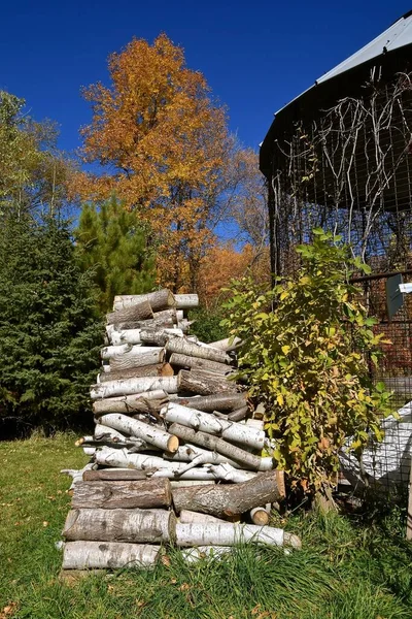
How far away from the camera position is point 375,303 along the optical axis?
18.4 ft

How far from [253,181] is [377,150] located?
18.5 metres

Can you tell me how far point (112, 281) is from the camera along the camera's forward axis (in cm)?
992

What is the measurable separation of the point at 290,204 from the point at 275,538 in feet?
12.4

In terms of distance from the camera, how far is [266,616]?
2678 mm

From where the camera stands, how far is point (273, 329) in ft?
12.5

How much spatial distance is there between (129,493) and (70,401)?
5646 mm

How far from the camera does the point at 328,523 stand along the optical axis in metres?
3.42

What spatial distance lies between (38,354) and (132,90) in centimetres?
1093

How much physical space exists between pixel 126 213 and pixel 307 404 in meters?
7.76

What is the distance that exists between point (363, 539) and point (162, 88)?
54.2 feet

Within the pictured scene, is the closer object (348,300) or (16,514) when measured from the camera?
(348,300)

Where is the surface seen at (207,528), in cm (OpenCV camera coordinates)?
(1, 141, 326)

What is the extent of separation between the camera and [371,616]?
2.55 metres

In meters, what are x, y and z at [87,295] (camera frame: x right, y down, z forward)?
(-2.19, -0.26, 9.32)

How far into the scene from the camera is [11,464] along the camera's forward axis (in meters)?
7.17

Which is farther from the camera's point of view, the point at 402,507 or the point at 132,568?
the point at 402,507

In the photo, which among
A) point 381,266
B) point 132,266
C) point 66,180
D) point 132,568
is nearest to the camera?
point 132,568

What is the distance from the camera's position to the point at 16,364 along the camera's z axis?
8.74 meters

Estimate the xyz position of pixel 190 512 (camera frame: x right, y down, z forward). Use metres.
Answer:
(-0.11, 1.39, 3.49)

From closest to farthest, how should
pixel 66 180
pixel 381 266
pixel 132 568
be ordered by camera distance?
pixel 132 568 < pixel 381 266 < pixel 66 180

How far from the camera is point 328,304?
3.66m

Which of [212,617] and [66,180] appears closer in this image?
[212,617]
